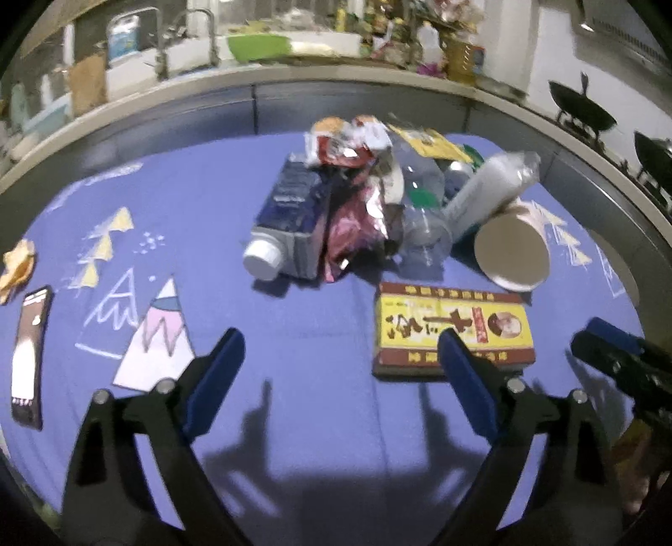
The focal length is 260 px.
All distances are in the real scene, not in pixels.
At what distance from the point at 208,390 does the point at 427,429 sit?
0.128 metres

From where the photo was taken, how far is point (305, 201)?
176 millimetres

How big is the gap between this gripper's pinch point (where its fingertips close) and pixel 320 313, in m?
0.048

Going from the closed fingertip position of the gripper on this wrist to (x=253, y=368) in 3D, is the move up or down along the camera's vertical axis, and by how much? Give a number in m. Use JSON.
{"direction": "down", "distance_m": 0.028}

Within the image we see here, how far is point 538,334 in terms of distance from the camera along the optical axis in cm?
17.7

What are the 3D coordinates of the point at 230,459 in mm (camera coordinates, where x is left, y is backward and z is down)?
(63, -107, 110)

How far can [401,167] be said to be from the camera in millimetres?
213

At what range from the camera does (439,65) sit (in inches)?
34.77

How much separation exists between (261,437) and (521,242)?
0.782 ft

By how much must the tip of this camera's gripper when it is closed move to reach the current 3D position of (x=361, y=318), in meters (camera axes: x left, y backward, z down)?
(-0.015, -0.047, 0.001)

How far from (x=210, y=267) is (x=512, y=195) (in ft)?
0.815

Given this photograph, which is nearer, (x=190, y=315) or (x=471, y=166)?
(x=190, y=315)

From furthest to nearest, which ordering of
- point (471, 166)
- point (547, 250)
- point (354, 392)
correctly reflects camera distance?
1. point (471, 166)
2. point (547, 250)
3. point (354, 392)

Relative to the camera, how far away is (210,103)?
0.452m

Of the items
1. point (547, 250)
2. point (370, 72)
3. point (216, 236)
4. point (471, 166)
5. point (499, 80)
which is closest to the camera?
point (547, 250)

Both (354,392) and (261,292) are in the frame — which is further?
(261,292)

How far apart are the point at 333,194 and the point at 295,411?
156 millimetres

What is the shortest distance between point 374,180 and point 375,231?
58 millimetres

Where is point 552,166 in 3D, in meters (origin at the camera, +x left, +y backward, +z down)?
(-0.636, -0.540, -0.301)

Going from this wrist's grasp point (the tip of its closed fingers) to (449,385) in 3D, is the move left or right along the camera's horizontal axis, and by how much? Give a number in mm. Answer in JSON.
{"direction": "right", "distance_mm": 73}

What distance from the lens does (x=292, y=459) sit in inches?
4.48

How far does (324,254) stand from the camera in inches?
7.81

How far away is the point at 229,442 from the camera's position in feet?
0.376

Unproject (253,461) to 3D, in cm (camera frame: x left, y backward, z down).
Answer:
(4.9, -10.9, 10.9)

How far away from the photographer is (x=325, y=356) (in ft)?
0.516

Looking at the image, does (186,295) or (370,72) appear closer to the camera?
(186,295)

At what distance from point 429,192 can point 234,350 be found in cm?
18.9
